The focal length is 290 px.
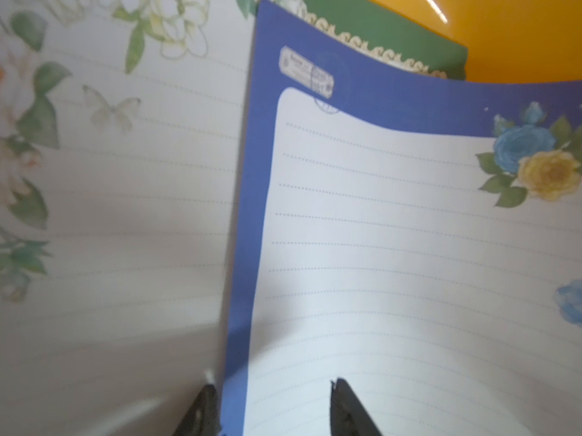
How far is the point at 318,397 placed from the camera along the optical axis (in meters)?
0.115

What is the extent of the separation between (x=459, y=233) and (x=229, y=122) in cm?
10.1

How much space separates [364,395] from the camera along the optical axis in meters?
0.123

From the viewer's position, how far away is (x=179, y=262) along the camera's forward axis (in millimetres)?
81

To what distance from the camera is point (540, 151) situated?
4.70 inches

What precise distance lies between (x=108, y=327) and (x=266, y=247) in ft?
0.162

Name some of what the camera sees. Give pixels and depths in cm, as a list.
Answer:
- blue-bordered sheet (429, 254): 12.4 cm
- green-bordered sheet (114, 188): 7.1 cm

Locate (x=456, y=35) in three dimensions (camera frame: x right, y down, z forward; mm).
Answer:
(66, -69, 123)

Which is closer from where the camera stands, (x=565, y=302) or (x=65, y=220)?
(x=65, y=220)

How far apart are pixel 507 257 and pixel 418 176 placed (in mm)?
50

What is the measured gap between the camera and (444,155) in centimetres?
12.2

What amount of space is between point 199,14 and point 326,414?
0.138 m

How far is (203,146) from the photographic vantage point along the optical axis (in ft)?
0.267

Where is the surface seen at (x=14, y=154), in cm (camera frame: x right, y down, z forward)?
(-6.0, -1.3, 6.0)

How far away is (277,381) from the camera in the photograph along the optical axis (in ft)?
0.349

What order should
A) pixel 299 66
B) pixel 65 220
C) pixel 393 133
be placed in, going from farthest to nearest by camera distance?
1. pixel 393 133
2. pixel 299 66
3. pixel 65 220

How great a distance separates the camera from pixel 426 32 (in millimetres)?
121

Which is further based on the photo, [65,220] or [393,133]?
[393,133]
